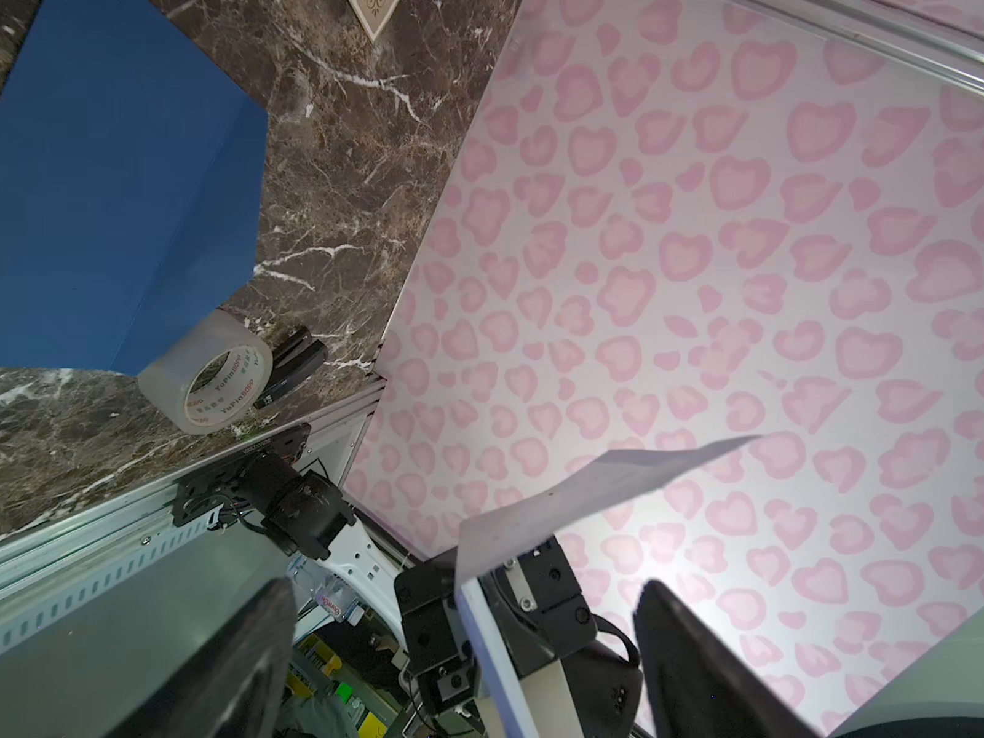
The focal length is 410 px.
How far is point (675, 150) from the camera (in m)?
0.585
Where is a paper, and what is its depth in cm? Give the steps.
Position in the image: (93, 247)
Edge pixels: (43, 366), (190, 41)
Size in the image = sqrt((190 - 43)^2 + (366 - 41)^2) = 357 px
Real size ≈ 21.7 cm
Distance = focal length * real size / size in the image = 410 * 21.7 / 357 = 24.9 cm
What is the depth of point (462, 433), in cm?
80.1
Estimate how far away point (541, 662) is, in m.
0.211
